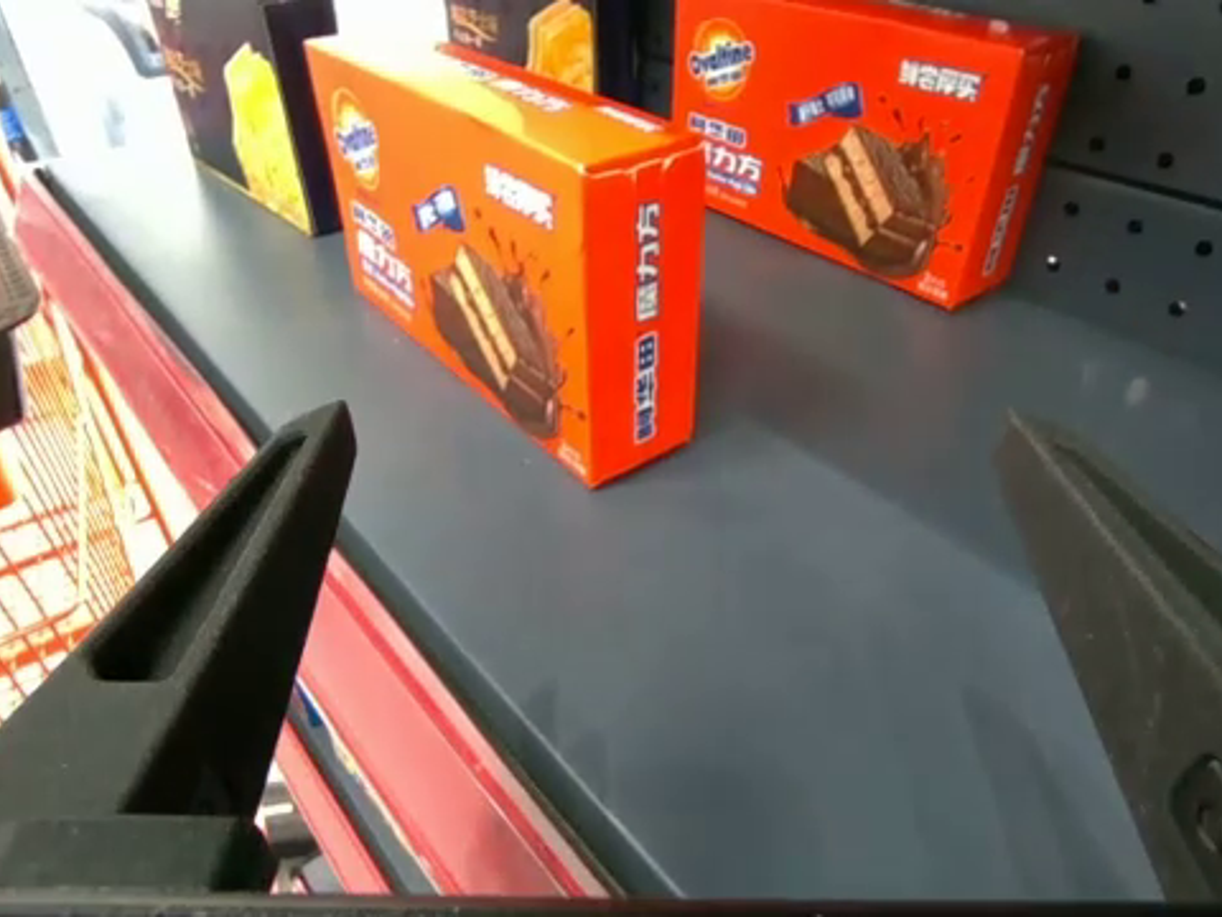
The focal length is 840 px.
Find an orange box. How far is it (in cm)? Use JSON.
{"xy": [869, 105], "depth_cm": 33.6}
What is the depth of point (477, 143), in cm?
22.1
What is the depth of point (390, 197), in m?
0.284
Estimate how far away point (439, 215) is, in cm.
25.6
